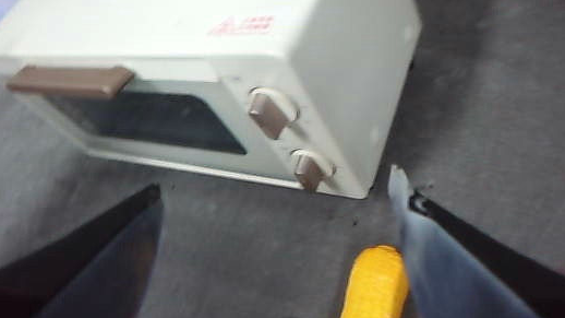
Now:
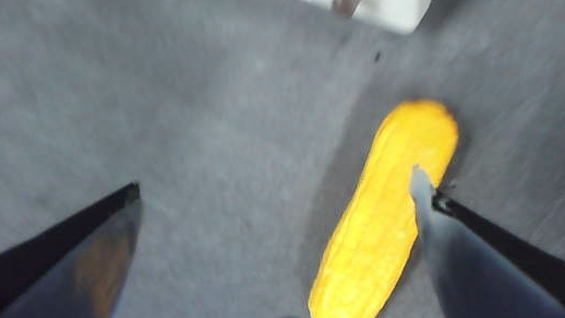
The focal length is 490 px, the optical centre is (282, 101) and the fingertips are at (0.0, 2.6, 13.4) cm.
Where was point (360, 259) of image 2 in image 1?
out of view
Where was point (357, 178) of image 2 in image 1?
[341, 307]
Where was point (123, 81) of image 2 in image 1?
[183, 273]
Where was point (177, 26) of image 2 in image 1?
[218, 227]
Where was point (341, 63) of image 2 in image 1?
[330, 232]
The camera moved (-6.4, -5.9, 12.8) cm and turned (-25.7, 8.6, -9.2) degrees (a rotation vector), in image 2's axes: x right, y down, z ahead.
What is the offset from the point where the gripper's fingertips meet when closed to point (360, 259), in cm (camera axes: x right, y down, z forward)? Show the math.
Match in image 1: out of view, so can't triangulate
Depth ≈ 24.0 cm
Right of the camera = (x - centre x) · depth / focal length = (360 - 282) · 24.0 / 490 = 3.8 cm
Down from the camera = (y - centre y) · depth / focal length = (259 - 101) · 24.0 / 490 = 7.7 cm
From the fingertips = (right, down, depth) - fingertips = (3.8, 7.7, 24.0) - (0.0, 2.6, 13.4) = (3.8, 5.1, 10.6) cm
Between the fingers? no
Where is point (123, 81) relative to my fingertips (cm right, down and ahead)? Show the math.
Match in image 1: (183, 273)
Lens distortion: small
Corrected for the turn = (183, 273) rotated by (25.7, -8.6, 9.2) degrees = (100, 25)
Shift in y = 25 - 81 = -56 px
Pixels from centre = 25 - 101 = -76 px
Depth = (focal length · move down - pixels from centre · move ahead) / shift = (490 · (-5.9) - (-76) · 12.8) / (-56) = (-2891 - (-972.8)) / (-56) = -1918.2 / (-56) = 34.3 cm
Right of the camera = (x - centre x) · depth / focal length = (123 - 282) · 34.3 / 490 = -11.1 cm
Down from the camera = (y - centre y) · depth / focal length = (81 - 101) · 34.3 / 490 = -1.4 cm
From the fingertips = (right, down, depth) - fingertips = (-11.1, -1.4, 34.3) - (0.0, 2.6, 13.4) = (-11.1, -4.0, 20.9) cm
Between the fingers? no
